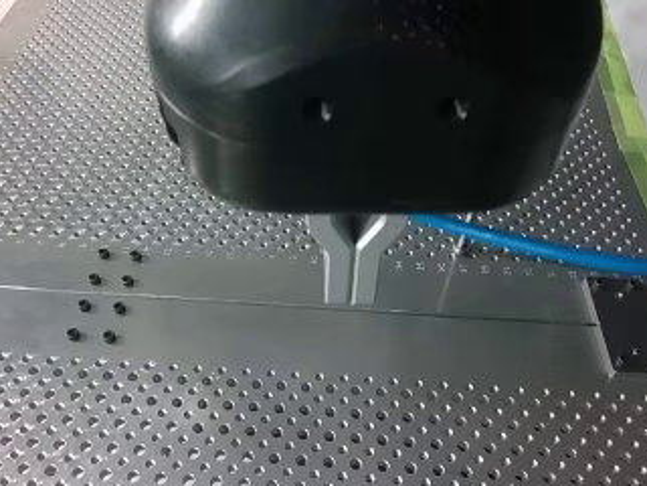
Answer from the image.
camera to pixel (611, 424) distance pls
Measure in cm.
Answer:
around 47.9 cm
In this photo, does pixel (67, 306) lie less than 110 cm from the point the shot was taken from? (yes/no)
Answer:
yes
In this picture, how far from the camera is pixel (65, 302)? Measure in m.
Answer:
around 0.533 m
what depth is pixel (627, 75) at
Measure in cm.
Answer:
around 80.4 cm
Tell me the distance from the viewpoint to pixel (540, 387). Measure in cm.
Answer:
around 49.8 cm
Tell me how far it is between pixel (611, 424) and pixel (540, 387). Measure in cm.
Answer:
around 5.6 cm
